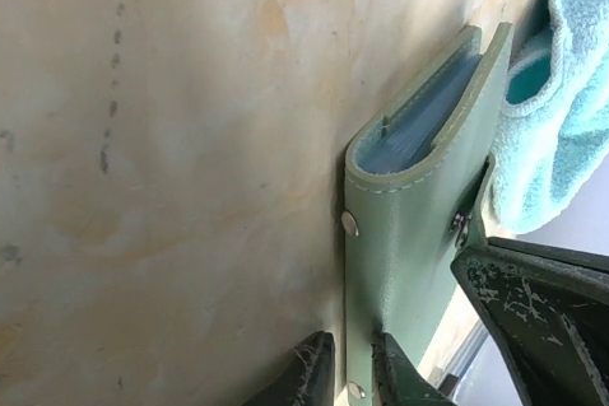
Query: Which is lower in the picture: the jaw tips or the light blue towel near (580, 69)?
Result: the jaw tips
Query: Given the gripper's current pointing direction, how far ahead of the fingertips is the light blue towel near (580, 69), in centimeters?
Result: 12.3
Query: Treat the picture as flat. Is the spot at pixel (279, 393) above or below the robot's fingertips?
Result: below
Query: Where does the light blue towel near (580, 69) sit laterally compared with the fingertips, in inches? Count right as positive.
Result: 3.7
